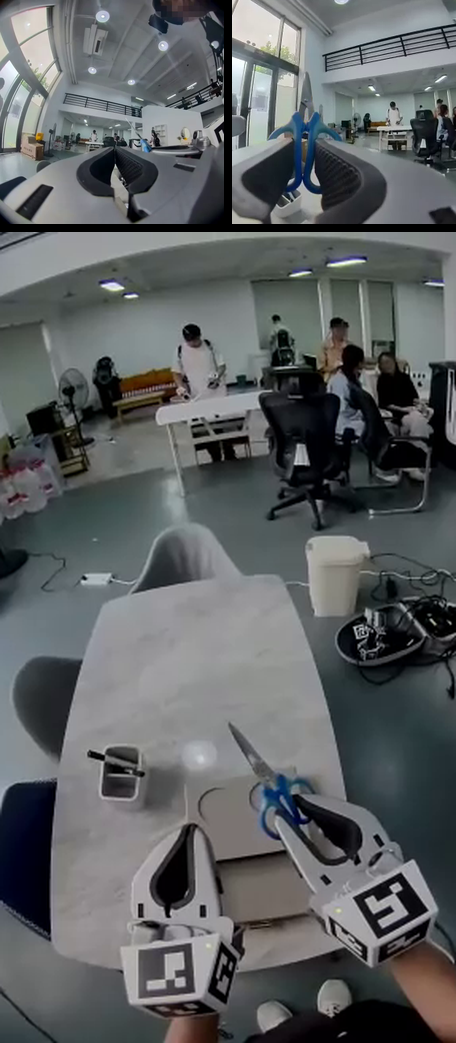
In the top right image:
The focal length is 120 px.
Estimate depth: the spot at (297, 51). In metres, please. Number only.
3.7
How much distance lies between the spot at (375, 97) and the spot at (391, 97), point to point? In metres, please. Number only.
0.9
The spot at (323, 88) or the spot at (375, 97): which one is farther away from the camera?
spot at (375, 97)
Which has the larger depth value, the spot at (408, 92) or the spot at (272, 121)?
spot at (408, 92)
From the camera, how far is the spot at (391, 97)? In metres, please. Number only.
6.6
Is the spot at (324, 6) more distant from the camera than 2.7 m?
yes
